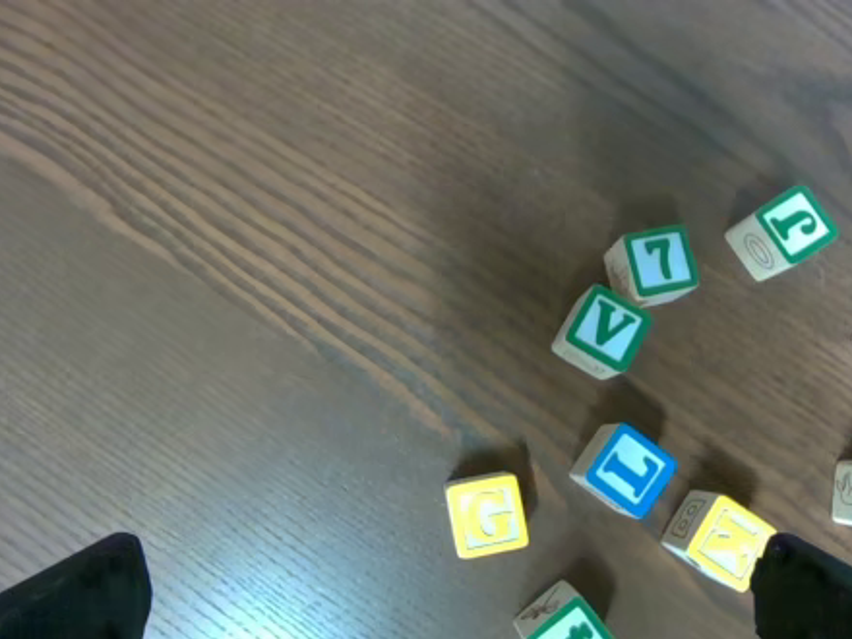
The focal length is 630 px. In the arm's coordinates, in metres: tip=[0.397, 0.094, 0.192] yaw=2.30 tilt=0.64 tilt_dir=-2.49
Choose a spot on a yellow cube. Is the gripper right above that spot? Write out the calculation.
Yellow cube: at (483, 496)
Where the gripper would land: (416, 498)
Error right in the image ≈ 0.027 m
Error up in the image ≈ 0.003 m
Image right, in the arm's axes = (cos(yaw), sin(yaw)) = (cos(2.30), sin(2.30)) = (-0.666, 0.746)
Image up, in the arm's axes = (-sin(yaw), cos(yaw)) = (-0.746, -0.666)
Move = error right * image right + error up * image up = 0.027 * (-0.666, 0.746) + 0.003 * (-0.746, -0.666) = (-0.020, 0.018) m
Target = tip + move = (0.397, 0.094) + (-0.020, 0.018) = (0.377, 0.112) m
Distance to move = sqrt((-0.020)^2 + 0.018^2) = 0.027 m
Lined up (within 0.02 m)? 0.027 >= 0.02, so no
